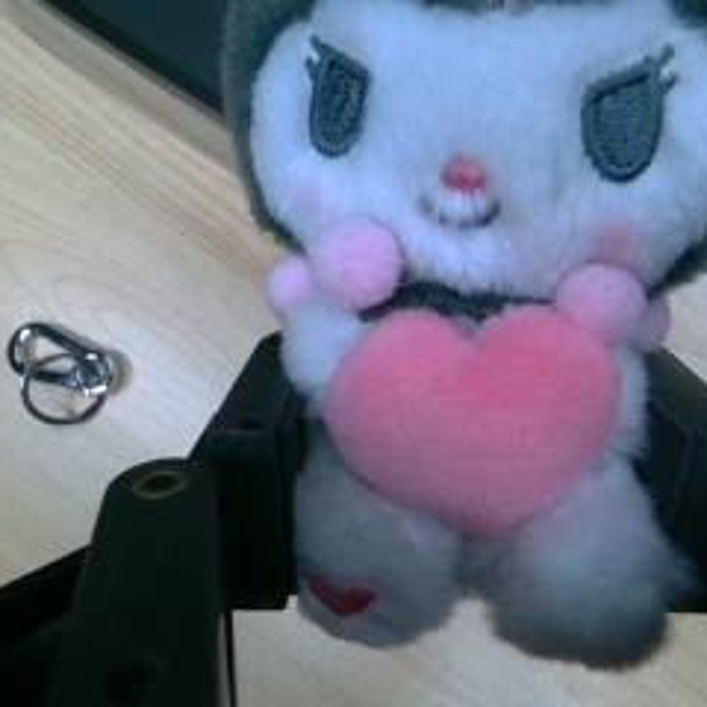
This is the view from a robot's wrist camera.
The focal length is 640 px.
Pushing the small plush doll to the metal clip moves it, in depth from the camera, farther
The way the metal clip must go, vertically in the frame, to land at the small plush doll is up.
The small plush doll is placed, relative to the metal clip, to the right in this shot.
